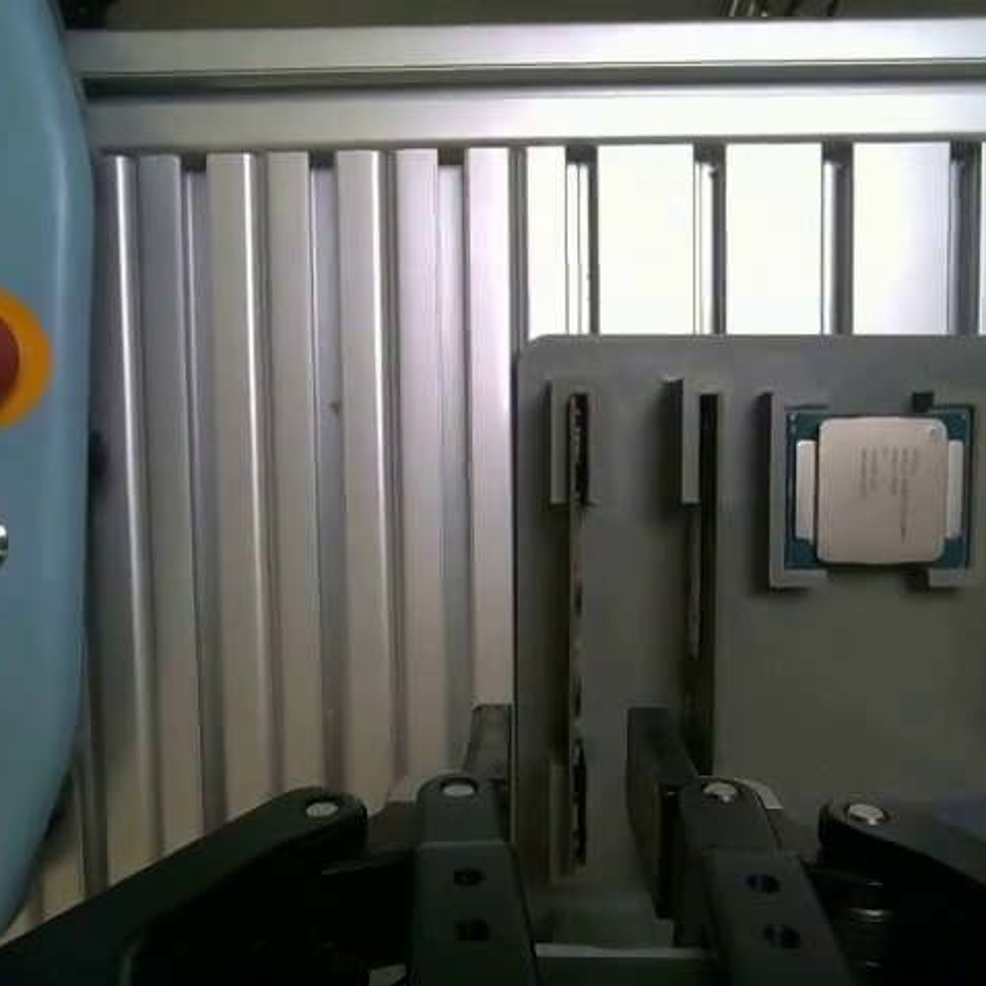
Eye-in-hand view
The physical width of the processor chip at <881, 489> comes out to four centimetres.
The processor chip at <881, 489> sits twenty-three centimetres from the camera.
